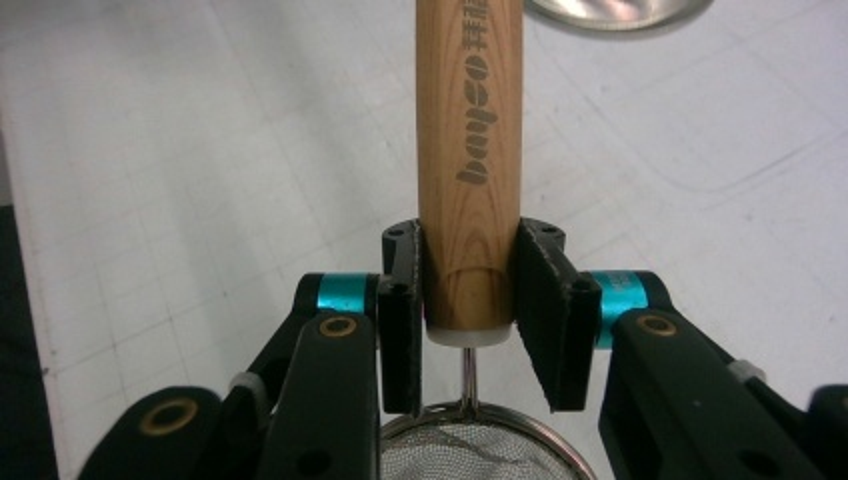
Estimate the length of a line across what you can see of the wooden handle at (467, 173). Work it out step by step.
Actual size ≈ 1.9 cm
Edges: (419, 173), (519, 173)
Apparent size = 519 - 419 = 100 px
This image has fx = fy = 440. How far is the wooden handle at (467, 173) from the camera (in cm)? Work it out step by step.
Distance from the camera = focal length × actual size / apparent size = 440 × 1.9 / 100 = 8.4 cm
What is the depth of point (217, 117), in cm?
22.1
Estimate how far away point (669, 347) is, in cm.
6.1
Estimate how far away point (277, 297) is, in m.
0.182
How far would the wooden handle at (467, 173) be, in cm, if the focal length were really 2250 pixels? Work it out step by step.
Distance from the camera = focal length × actual size / apparent size = 2250 × 1.9 / 100 = 42.8 cm
